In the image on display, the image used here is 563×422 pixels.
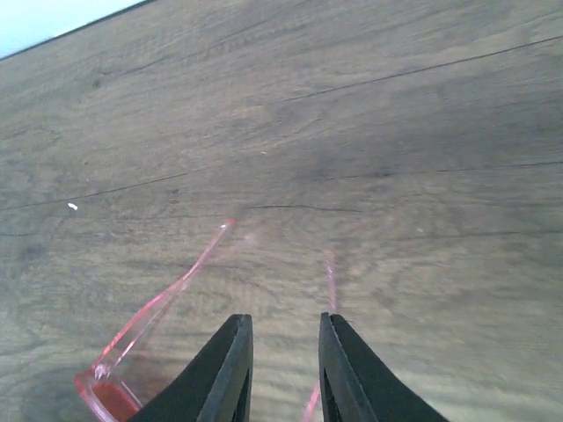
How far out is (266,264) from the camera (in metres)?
0.239

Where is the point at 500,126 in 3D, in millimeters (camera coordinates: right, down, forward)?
(135, -52, 208)

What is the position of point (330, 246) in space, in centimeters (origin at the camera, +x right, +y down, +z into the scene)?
(3.3, 2.3, 22.6)

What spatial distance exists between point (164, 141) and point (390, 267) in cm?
22.4

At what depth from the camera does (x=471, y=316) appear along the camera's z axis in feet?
0.607

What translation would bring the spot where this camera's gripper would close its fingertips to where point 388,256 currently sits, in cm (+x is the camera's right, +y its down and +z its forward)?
(6.5, -0.7, 11.5)

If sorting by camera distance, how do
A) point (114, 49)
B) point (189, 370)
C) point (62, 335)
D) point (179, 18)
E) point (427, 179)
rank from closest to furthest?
point (189, 370) < point (427, 179) < point (62, 335) < point (179, 18) < point (114, 49)

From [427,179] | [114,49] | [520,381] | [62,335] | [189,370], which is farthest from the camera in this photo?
[114,49]

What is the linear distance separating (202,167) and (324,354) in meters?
0.224

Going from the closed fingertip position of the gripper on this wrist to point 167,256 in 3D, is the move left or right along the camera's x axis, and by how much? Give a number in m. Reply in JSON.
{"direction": "left", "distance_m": 0.091}

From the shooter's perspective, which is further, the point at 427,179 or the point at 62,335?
the point at 62,335

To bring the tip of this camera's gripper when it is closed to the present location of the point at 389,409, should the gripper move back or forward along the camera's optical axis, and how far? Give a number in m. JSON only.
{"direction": "back", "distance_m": 0.043}

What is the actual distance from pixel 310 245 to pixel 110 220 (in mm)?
191

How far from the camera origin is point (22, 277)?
1.087 feet

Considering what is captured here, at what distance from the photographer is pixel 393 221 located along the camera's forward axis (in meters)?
0.216

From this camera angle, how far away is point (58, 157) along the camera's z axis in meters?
0.365

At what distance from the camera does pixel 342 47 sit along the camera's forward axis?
0.881 feet

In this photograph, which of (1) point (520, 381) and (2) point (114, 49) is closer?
(1) point (520, 381)

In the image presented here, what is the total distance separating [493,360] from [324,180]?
14.3 centimetres

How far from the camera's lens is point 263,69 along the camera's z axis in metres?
0.293

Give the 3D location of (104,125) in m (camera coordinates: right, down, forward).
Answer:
(-0.182, -0.089, 0.352)

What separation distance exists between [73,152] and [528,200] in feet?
1.306

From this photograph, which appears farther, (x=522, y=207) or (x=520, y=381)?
(x=522, y=207)

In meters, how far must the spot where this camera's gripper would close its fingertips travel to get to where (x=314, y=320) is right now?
0.127

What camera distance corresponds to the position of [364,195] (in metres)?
0.227

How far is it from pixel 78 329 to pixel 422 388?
10.49 inches

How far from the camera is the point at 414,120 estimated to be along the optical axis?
0.229 metres
